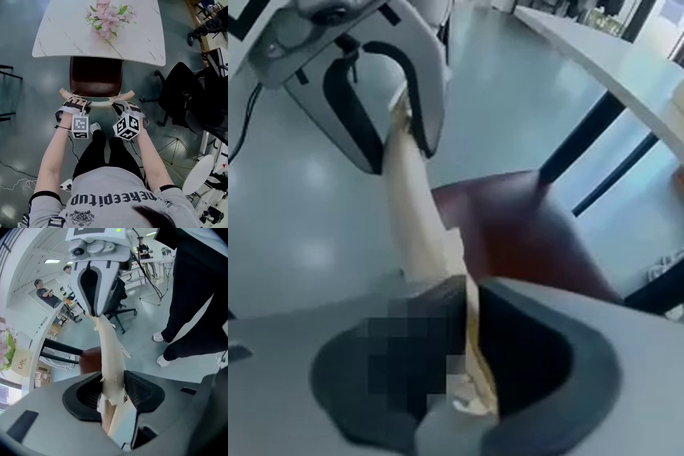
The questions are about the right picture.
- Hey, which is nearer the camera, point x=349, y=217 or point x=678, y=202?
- Going with point x=349, y=217.
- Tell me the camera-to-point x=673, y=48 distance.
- The camera is 1.680 meters from point x=673, y=48.
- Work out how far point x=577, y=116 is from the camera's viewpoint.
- It's 1.614 meters away.
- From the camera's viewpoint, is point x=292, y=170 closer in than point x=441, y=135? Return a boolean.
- true
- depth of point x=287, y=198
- I'd say 0.873 meters.
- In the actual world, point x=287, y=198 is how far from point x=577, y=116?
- roughly 1.916 meters
